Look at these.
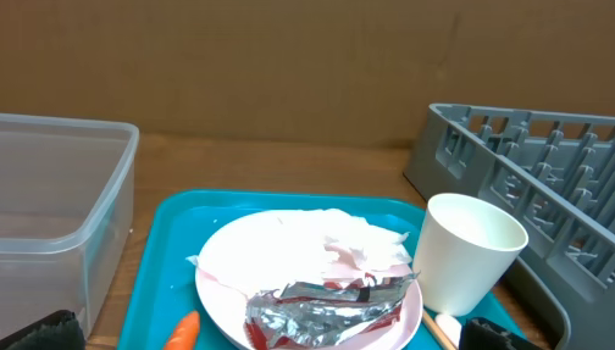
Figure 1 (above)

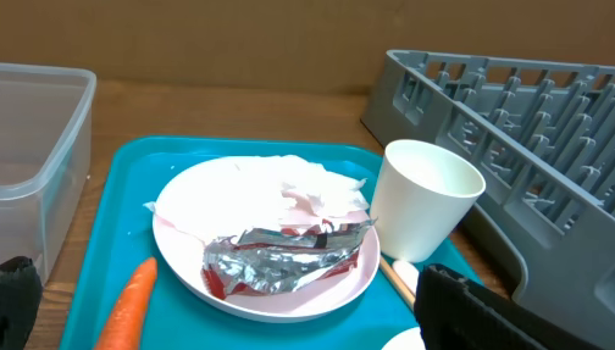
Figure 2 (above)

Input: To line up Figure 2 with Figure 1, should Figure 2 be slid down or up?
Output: down
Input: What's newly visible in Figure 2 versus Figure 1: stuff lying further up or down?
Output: down
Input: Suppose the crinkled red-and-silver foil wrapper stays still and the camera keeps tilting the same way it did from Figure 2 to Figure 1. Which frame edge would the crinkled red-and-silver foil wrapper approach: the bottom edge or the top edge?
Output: the bottom edge
